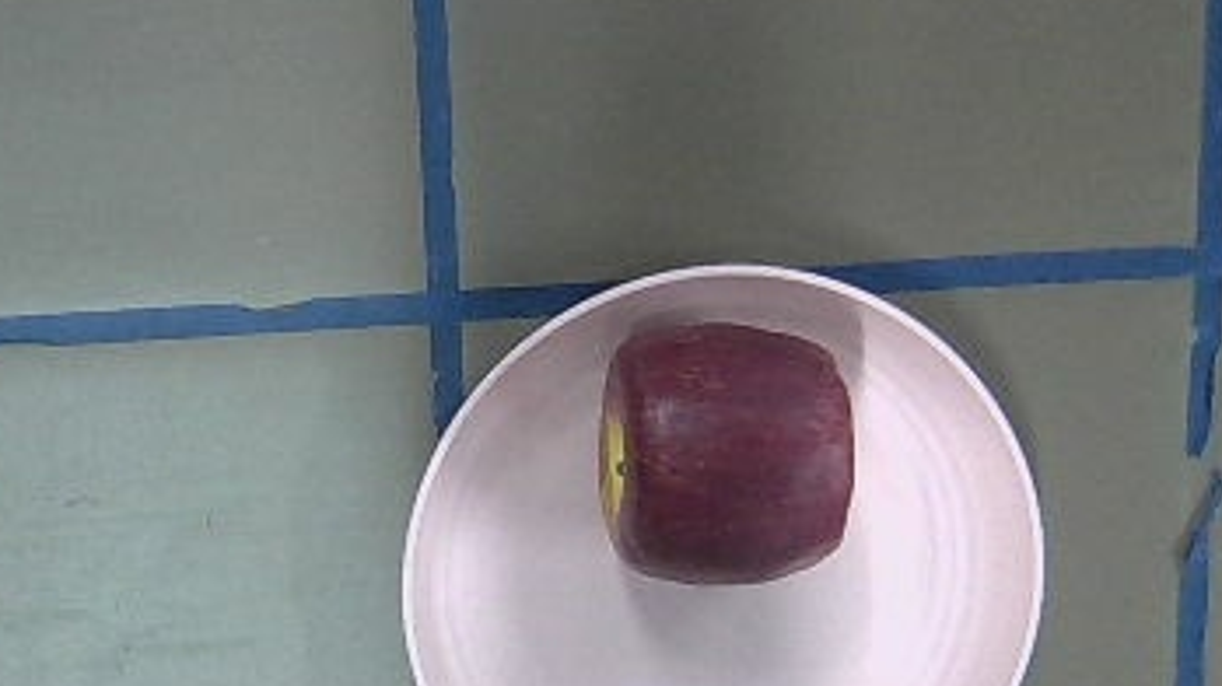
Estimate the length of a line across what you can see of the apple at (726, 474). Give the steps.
Real size ≈ 7.3 cm
Edge pixels: (726, 323), (726, 582)
Apparent size = 582 - 323 = 259 px
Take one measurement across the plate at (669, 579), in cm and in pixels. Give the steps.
Real size ≈ 19.7 cm
Edge pixels: (404, 579), (1041, 579)
Apparent size = 1041 - 404 = 637 px
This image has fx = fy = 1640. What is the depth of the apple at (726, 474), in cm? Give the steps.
Distance = focal length * real size / apparent size = 1640 * 7.3 / 259 = 46.2 cm
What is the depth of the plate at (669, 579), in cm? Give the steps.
Distance = focal length * real size / apparent size = 1640 * 19.7 / 637 = 50.7 cm
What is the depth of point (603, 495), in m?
0.497
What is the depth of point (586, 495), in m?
0.517
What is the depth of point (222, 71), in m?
0.492
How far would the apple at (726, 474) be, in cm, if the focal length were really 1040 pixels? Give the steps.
Distance = focal length * real size / apparent size = 1040 * 7.3 / 259 = 29.3 cm
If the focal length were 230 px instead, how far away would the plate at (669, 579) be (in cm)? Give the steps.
Distance = focal length * real size / apparent size = 230 * 19.7 / 637 = 7.1 cm
